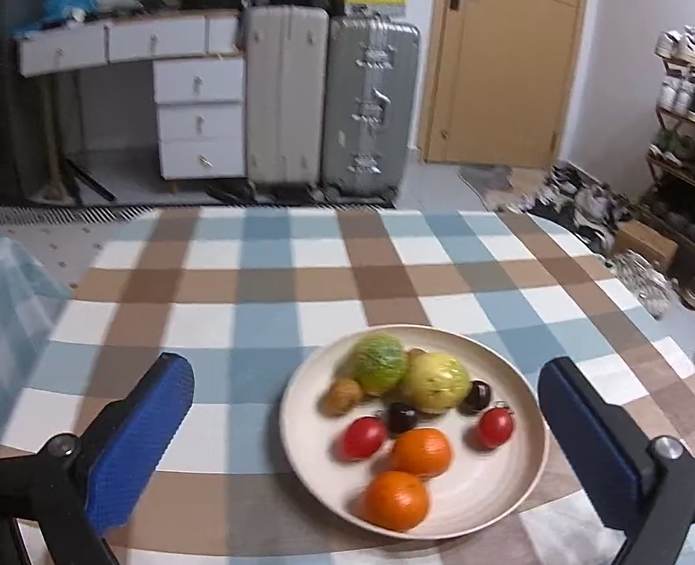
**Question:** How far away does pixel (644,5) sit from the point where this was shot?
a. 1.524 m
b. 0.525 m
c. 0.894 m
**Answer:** a

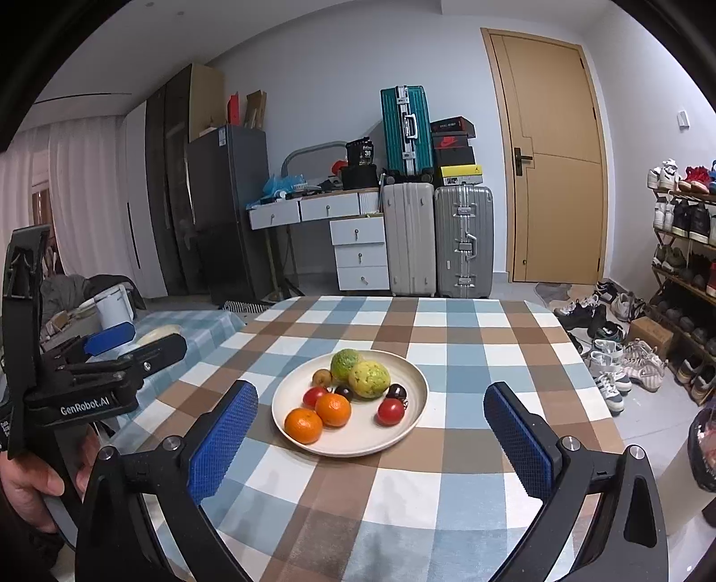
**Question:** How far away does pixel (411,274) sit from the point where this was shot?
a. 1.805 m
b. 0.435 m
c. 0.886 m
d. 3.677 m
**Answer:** a

